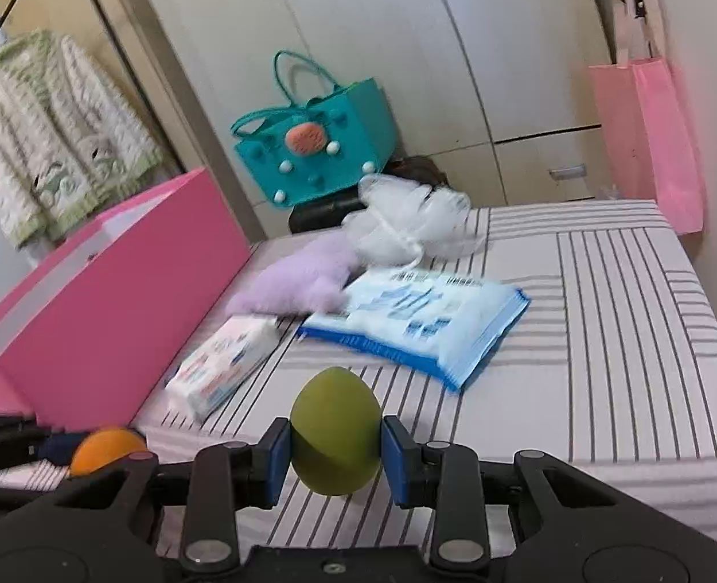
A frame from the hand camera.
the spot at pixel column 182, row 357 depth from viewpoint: 33.0 cm
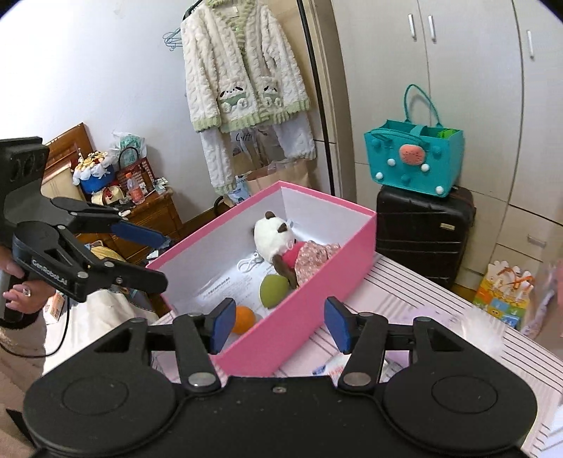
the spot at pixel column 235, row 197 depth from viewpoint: 153.5 cm
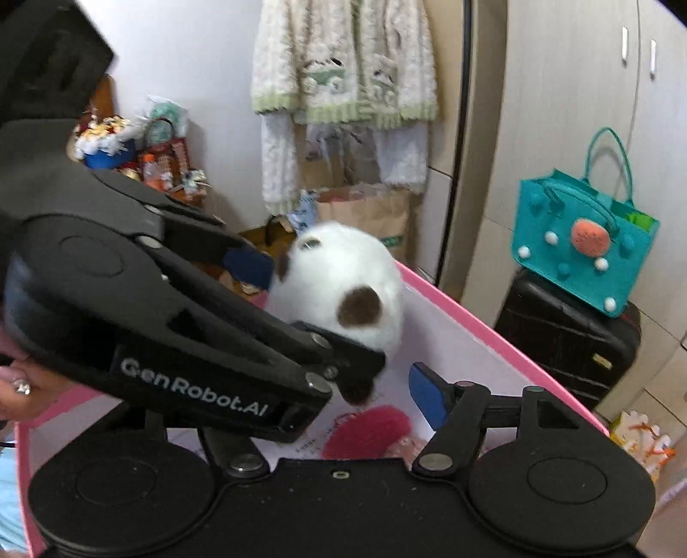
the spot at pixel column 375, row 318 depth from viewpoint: 12.9 cm
